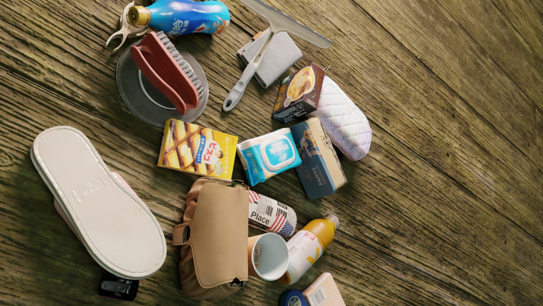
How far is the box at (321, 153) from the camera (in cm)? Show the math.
Edges: (299, 122), (330, 194)
True size ≈ 17.3 cm
Size in the image = √((330 - 299)² + (194 - 122)²) = 78 px
Focal length ≈ 390 px
Distance = focal length × true size / size in the image = 390 × 17.3 / 78 = 86.5 cm
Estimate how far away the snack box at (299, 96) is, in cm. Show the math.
Edges: (307, 65), (291, 121)
True size ≈ 12.9 cm
Size in the image = √((307 - 291)² + (121 - 65)²) = 58 px
Distance = focal length × true size / size in the image = 390 × 12.9 / 58 = 86.7 cm
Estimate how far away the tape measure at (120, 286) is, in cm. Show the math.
Edges: (99, 282), (137, 292)
True size ≈ 5.9 cm
Size in the image = √((137 - 99)² + (292 - 282)²) = 39 px
Distance = focal length × true size / size in the image = 390 × 5.9 / 39 = 59.0 cm
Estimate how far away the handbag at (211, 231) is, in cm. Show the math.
Edges: (211, 177), (209, 300)
True size ≈ 20.5 cm
Size in the image = √((211 - 209)² + (300 - 177)²) = 123 px
Distance = focal length × true size / size in the image = 390 × 20.5 / 123 = 65.0 cm
